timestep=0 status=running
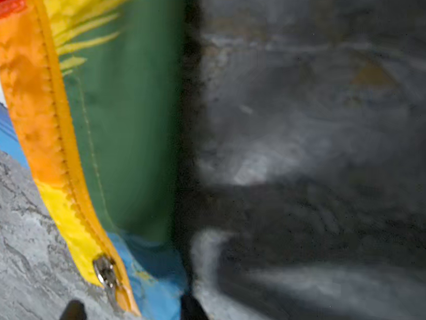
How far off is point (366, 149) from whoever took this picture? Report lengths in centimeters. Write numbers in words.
Seven centimetres.
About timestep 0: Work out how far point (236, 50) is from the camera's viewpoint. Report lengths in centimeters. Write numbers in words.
Seven centimetres.
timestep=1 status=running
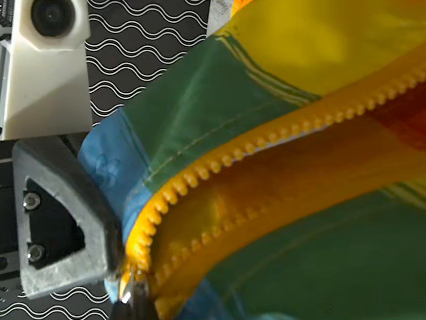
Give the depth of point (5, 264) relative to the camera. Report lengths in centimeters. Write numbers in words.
Fifteen centimetres.
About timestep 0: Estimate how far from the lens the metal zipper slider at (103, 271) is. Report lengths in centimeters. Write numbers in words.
Eleven centimetres.
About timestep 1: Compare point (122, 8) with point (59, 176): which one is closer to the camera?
Point (59, 176).
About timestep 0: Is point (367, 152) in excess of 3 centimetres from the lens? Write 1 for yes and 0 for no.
1
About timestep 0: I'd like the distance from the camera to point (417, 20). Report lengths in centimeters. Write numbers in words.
Six centimetres.
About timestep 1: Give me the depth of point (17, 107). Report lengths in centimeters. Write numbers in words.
Sixteen centimetres.
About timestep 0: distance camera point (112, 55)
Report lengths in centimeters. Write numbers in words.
Seven centimetres.
